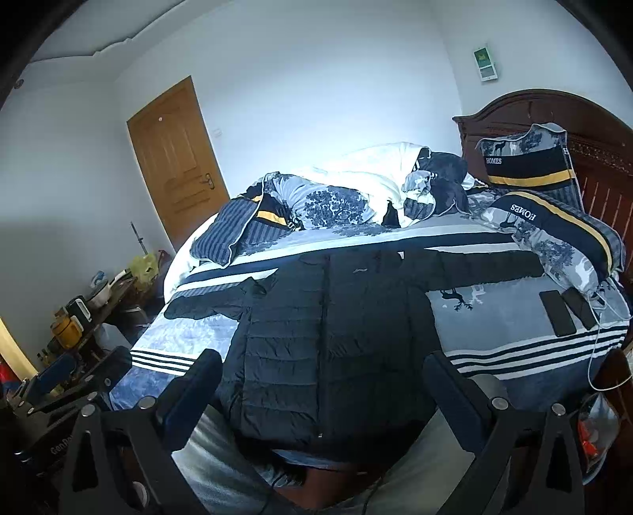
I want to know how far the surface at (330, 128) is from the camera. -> 1.914 m
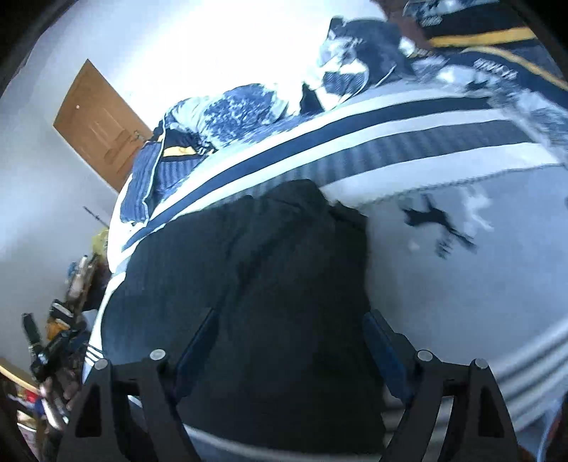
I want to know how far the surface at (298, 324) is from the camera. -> 0.171 m
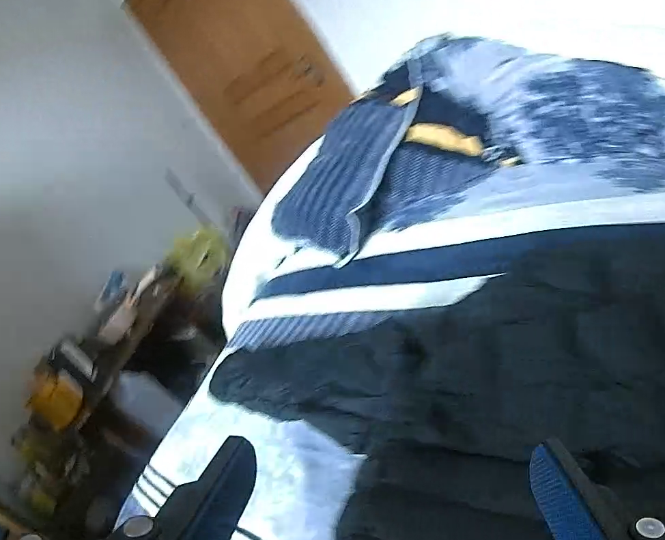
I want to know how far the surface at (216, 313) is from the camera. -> 1.825 m
